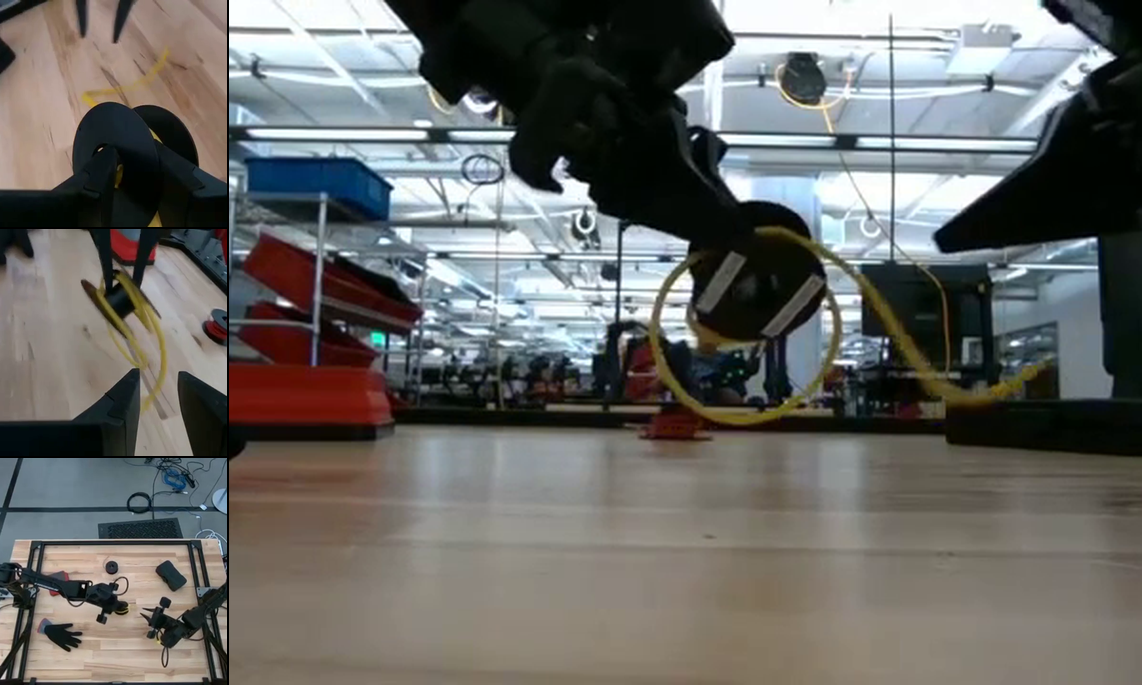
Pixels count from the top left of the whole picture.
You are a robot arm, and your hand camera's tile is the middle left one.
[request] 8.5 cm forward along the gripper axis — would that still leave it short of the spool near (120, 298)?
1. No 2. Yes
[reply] 1
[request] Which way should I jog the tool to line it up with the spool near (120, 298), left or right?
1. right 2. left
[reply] 2
